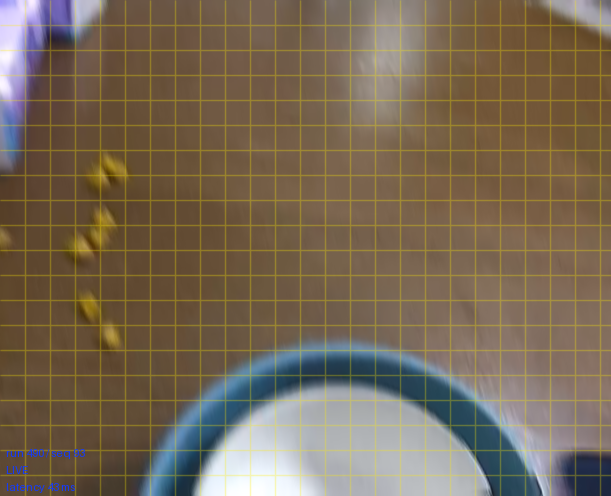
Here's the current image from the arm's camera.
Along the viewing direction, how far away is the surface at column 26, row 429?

24.0 cm

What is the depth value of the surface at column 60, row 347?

26.9 cm

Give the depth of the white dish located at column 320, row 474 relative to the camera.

18.6 cm

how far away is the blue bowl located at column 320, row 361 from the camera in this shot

21.6 cm

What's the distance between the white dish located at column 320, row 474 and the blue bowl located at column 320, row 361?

4.4 cm

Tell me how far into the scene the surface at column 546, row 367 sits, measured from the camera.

34.4 cm

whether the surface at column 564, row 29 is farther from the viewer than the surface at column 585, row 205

Yes

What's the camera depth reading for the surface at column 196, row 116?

39.3 cm

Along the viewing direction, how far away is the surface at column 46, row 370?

26.0 cm

